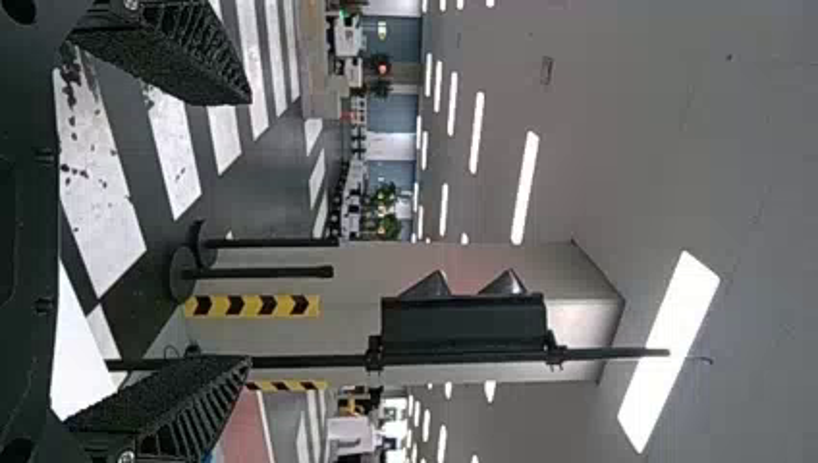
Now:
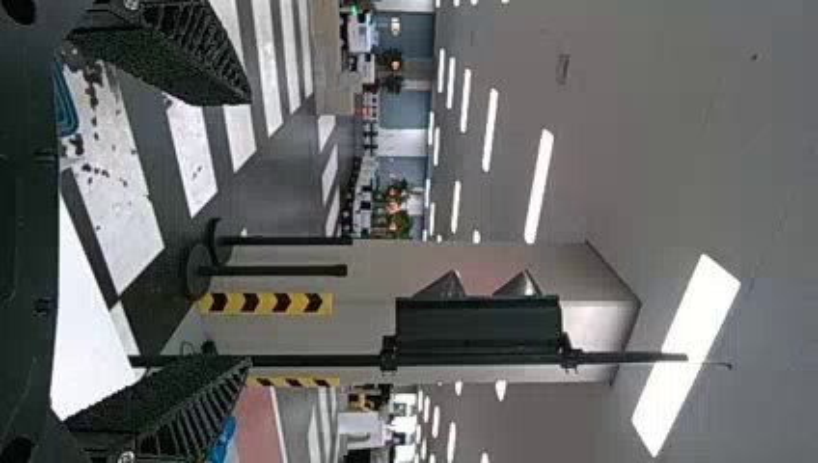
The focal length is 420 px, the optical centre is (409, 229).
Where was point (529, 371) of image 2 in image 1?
[514, 369]
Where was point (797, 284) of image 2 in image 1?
[773, 278]
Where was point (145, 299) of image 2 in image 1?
[126, 303]
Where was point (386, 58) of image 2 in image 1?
[373, 62]
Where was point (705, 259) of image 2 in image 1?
[685, 256]
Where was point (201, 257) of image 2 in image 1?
[185, 259]
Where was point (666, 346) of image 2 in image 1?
[650, 342]
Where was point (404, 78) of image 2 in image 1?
[391, 82]
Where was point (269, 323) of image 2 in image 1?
[254, 325]
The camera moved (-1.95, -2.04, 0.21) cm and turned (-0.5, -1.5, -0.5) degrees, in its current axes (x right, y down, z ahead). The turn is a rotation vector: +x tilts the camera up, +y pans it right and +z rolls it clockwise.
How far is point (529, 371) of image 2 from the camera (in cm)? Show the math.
Match in image 1: (514, 369)
Lens distortion: small
Corrected for the turn = (514, 369) rotated by (0.5, 1.5, 0.5) degrees = (524, 367)
Shift in x = 524 - 529 = -5 px, too small to triangulate
Estimated depth ~ 278.0 cm
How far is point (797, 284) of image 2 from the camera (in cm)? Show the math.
Match in image 1: (773, 278)
Lens distortion: small
Corrected for the turn = (773, 278) rotated by (0.5, 1.5, 0.5) degrees = (792, 279)
Shift in x = 792 - 797 = -5 px, too small to triangulate
Estimated depth ~ 158.5 cm
